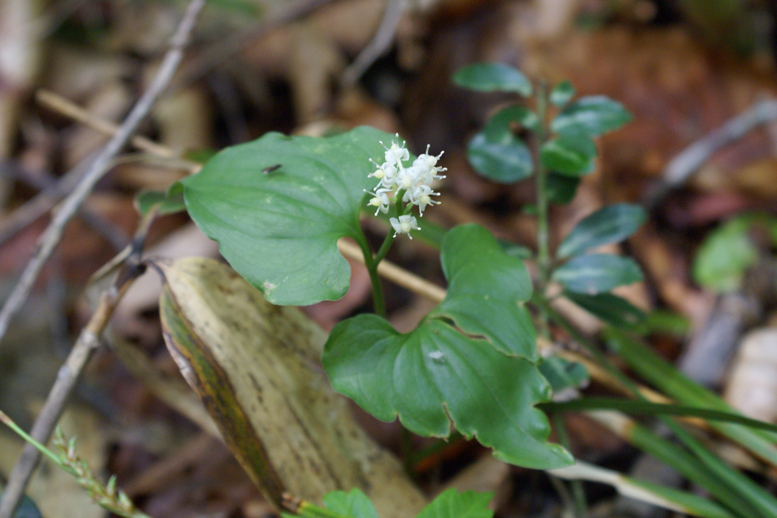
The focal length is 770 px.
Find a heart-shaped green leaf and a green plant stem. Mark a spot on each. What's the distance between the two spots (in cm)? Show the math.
Heart-shaped green leaf: pixel (456, 358), depth ≈ 12.2 cm
Green plant stem: pixel (543, 204), depth ≈ 16.6 cm
Gap across the image ≈ 3.6 cm
Depth gap = 16.6 - 12.2 = 4.4 cm
Total distance = sqrt(gap across the image^2 + depth gap^2) = sqrt(3.6^2 + 4.4^2) = 5.7 cm
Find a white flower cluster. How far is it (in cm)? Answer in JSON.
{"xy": [404, 183], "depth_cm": 11.8}
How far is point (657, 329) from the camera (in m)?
0.206
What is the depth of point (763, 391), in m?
0.178
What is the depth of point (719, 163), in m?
0.241
